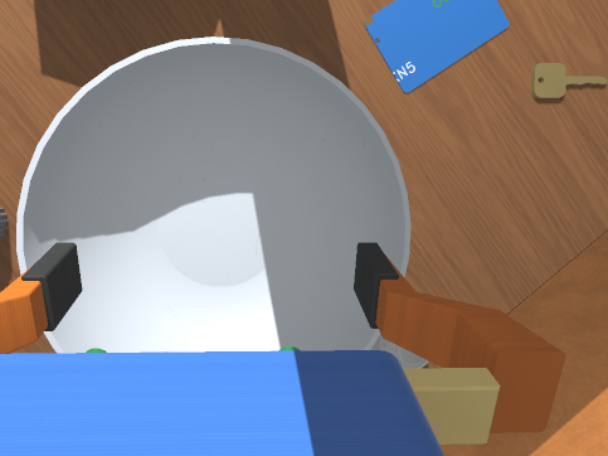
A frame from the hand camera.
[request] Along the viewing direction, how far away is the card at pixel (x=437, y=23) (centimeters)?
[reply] 28.5
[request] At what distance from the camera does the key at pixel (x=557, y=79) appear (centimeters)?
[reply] 30.4
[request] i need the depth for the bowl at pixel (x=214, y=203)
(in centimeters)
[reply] 26.5
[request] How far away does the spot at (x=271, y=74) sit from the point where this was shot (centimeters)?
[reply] 22.7
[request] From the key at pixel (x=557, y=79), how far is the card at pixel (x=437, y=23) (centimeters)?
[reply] 9.1
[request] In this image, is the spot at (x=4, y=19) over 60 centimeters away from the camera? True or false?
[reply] false
